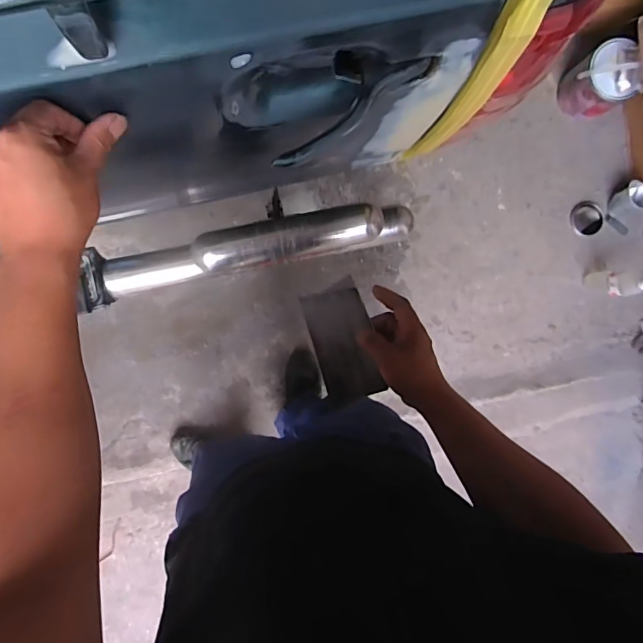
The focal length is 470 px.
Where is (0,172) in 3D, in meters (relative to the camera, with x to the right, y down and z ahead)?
(-0.204, -0.095, 0.298)

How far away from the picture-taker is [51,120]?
0.32 meters

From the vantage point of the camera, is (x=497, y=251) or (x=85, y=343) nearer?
(x=85, y=343)

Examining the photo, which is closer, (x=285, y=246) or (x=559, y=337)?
(x=285, y=246)

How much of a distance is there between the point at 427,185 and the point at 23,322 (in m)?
1.26

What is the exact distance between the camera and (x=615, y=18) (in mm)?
1284

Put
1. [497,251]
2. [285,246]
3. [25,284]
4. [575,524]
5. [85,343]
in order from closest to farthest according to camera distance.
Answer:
[25,284]
[575,524]
[285,246]
[85,343]
[497,251]

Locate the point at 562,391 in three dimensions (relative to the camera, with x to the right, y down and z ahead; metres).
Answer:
(0.736, 0.213, 1.424)

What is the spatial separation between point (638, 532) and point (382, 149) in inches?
69.46

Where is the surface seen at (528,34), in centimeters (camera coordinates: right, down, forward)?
(15.4, -21.3, 34.6)

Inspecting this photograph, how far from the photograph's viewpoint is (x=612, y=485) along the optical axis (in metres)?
1.56

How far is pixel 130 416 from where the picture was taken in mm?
1304

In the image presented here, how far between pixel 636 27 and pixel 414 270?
80.1 cm

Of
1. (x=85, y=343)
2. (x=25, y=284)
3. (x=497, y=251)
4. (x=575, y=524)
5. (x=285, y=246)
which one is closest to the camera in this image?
(x=25, y=284)

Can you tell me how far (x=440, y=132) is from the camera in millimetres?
523

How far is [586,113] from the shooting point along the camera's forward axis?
133.6 cm

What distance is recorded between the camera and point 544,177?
4.558 feet

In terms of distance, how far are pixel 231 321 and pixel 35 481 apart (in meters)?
1.05

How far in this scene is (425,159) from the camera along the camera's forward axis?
1.35 metres

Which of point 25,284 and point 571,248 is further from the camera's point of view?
point 571,248

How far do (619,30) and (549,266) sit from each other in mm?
661

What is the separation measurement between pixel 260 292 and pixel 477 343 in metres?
0.66

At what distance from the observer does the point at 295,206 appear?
1348 mm
